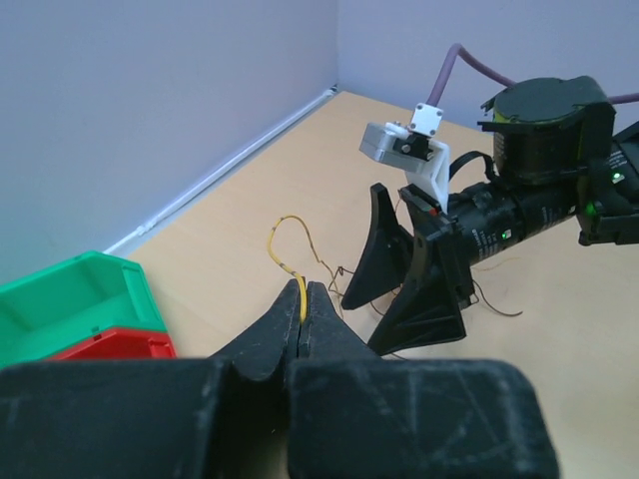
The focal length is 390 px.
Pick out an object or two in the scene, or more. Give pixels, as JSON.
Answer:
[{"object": "thin yellow cable", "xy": [303, 291]}]

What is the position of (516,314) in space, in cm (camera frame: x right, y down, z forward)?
(23.8, 8.5, 47.5)

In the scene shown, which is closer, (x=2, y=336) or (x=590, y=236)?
(x=590, y=236)

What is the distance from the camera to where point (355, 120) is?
78.9 centimetres

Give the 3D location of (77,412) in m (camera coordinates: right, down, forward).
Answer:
(-0.020, 0.014, 0.032)

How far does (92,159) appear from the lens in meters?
0.495

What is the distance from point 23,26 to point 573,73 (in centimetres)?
75.7

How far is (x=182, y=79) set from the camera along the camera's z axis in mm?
557

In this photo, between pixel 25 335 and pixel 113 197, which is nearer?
pixel 25 335

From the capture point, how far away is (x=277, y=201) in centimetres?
62.5

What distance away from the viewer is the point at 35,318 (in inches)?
17.95

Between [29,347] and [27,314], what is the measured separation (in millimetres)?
39

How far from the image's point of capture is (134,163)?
549mm

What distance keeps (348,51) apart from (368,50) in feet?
0.162

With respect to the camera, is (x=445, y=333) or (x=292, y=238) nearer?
(x=445, y=333)

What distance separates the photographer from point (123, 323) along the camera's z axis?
0.395 meters

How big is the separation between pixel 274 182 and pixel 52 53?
337mm

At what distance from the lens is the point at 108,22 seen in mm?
444
